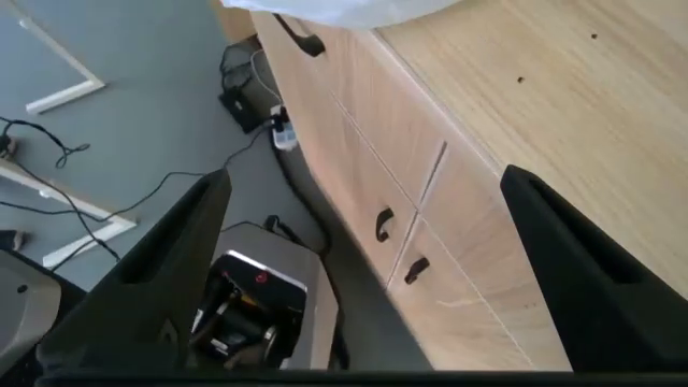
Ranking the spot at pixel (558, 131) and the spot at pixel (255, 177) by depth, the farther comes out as the spot at pixel (255, 177).
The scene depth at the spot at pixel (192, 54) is 143 cm.
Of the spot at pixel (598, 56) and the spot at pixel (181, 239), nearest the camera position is the spot at pixel (181, 239).
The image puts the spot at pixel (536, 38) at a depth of 21 cm.
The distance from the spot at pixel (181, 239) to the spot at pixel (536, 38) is 22 cm.
